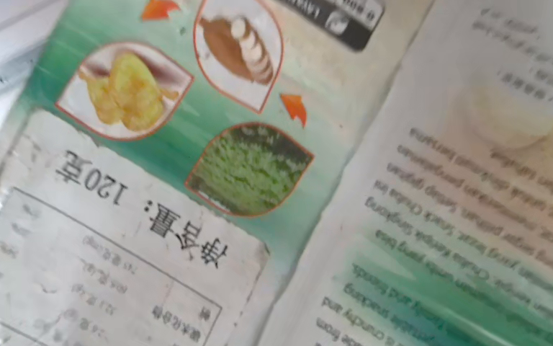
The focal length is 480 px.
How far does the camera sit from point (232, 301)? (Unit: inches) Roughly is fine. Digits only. 5
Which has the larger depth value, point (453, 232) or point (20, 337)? point (453, 232)
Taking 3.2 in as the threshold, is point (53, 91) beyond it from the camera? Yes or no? Yes.
